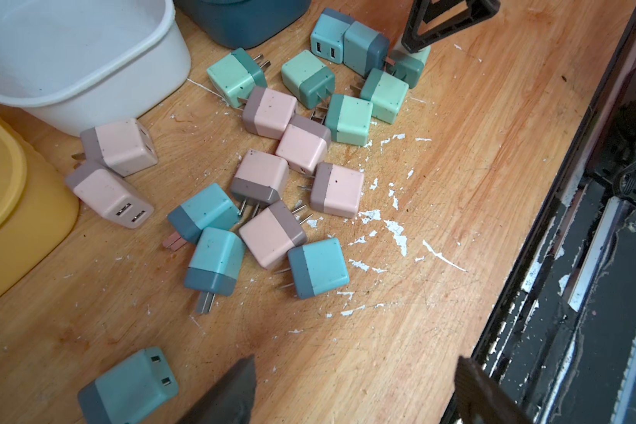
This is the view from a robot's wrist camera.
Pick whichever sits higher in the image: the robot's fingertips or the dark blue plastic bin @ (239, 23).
the dark blue plastic bin @ (239, 23)
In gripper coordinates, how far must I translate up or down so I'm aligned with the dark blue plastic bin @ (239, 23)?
up 0.140 m
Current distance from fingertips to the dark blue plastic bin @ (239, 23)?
0.321 m
